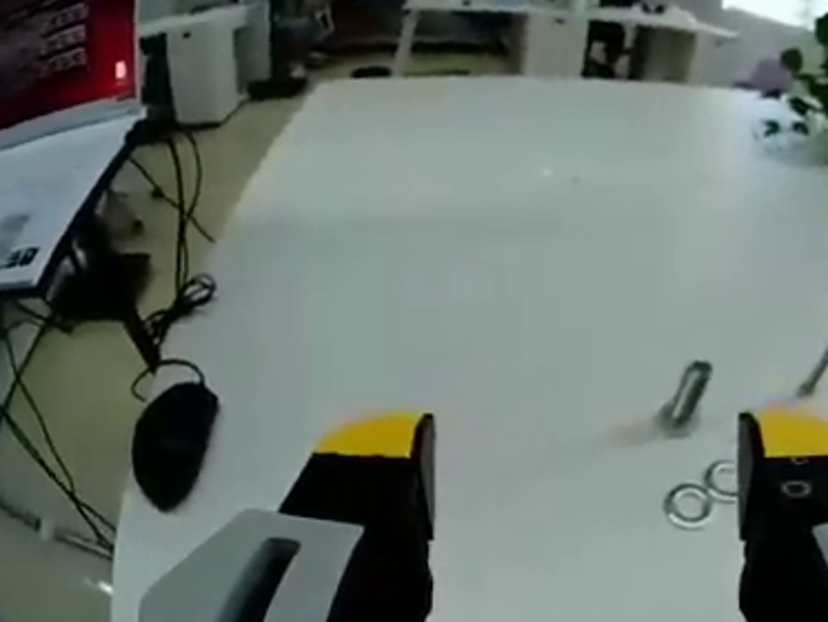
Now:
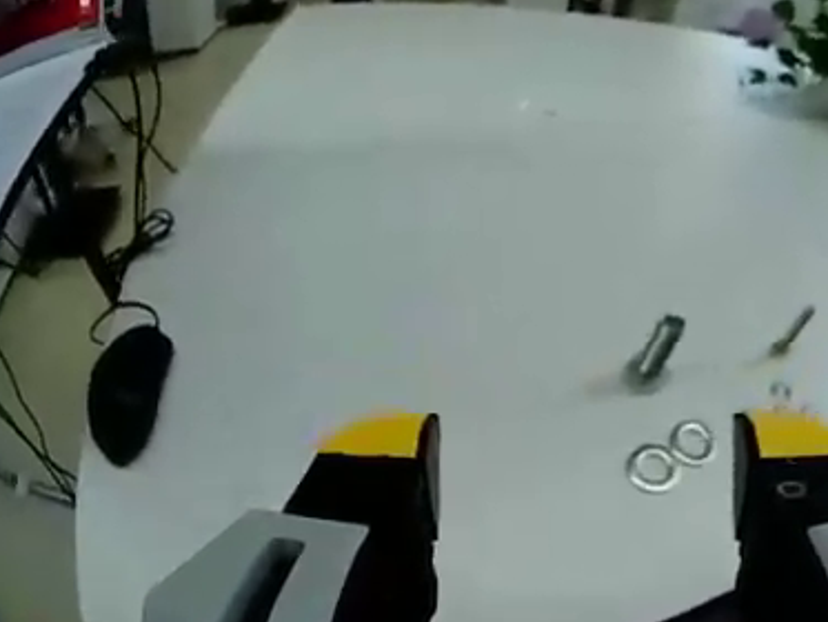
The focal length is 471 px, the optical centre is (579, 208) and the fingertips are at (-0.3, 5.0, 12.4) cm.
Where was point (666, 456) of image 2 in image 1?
[702, 495]
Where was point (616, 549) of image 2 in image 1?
[650, 584]
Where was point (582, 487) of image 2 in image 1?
[617, 527]
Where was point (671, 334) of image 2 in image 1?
[700, 379]
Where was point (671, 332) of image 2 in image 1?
[700, 376]
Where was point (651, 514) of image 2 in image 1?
[683, 549]
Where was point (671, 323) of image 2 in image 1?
[699, 368]
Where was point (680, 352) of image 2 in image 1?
[709, 395]
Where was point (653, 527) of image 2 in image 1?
[684, 561]
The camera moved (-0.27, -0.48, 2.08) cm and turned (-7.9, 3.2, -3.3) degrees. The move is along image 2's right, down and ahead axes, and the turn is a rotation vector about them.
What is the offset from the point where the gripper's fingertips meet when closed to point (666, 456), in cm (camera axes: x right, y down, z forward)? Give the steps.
Match in image 1: (702, 495)
Lens distortion: too large to triangulate
Estimated depth ≈ 28.7 cm
Right of the camera ≈ 5.9 cm
Down from the camera ≈ 17.0 cm
From the fingertips = (right, down, depth) - fingertips = (5.9, 17.0, 28.7) - (-0.3, 5.0, 12.4) = (6.2, 12.0, 16.3) cm
Between the fingers? no
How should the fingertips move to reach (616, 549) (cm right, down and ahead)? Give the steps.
Match in image 1: (650, 584)
Lens distortion: too large to triangulate
Estimated depth ≈ 22.9 cm
Right of the camera ≈ 2.2 cm
Down from the camera ≈ 20.6 cm
From the fingertips = (right, down, depth) - fingertips = (2.2, 20.6, 22.9) - (-0.3, 5.0, 12.4) = (2.5, 15.6, 10.5) cm
Between the fingers? no
